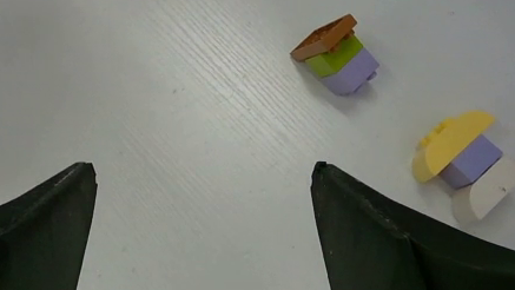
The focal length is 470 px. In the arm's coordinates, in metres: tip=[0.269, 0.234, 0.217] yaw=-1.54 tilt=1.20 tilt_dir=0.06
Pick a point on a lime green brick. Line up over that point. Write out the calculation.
Lime green brick: at (327, 63)
Where the gripper would land: (232, 231)
Offset right in the image ≈ 0.075 m
Offset up in the image ≈ 0.117 m
Image right, in the arm's axes = (cos(yaw), sin(yaw)) = (cos(-1.54), sin(-1.54)) = (0.031, -1.000)
Image up, in the arm's axes = (-sin(yaw), cos(yaw)) = (1.000, 0.031)
Move = offset right × image right + offset up × image up = 0.075 × (0.031, -1.000) + 0.117 × (1.000, 0.031) = (0.119, -0.071) m
Target = tip + move = (0.269, 0.234) + (0.119, -0.071) = (0.388, 0.163) m
Distance to move = √(0.119² + (-0.071)²) = 0.139 m
Lined up to begin with (within 0.02 m)? 0.139 ≥ 0.02, so no
